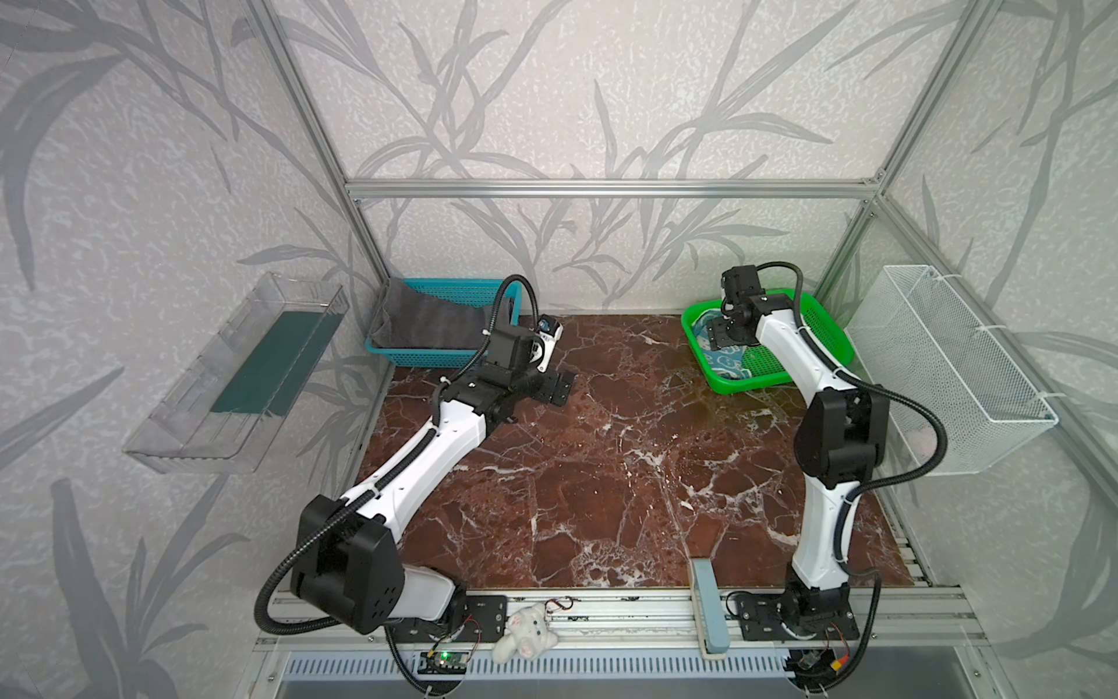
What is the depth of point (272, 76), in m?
0.767
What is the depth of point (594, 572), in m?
0.805
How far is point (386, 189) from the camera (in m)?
0.963
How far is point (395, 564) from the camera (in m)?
0.445
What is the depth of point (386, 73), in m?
0.804
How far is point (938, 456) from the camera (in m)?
0.502
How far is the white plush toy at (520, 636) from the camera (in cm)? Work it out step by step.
Physical size ≈ 9.8 cm
Endpoints: (492, 650), (547, 623)
Size in the image = √((547 − 492)² + (650 − 623)²) = 61 px
Focal length ≈ 430 px
Depth = focal length × physical size ÷ size in the image = 430 × 9.8 ÷ 61 = 69.1 cm
